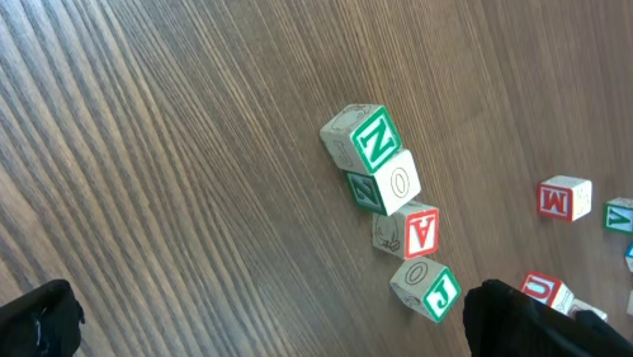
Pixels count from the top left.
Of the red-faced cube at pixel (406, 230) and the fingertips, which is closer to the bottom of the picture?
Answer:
the fingertips
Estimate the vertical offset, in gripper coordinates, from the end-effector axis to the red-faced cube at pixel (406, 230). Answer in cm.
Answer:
down 7.9
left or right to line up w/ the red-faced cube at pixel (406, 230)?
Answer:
right
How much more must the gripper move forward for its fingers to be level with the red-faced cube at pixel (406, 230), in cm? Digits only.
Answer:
13.5
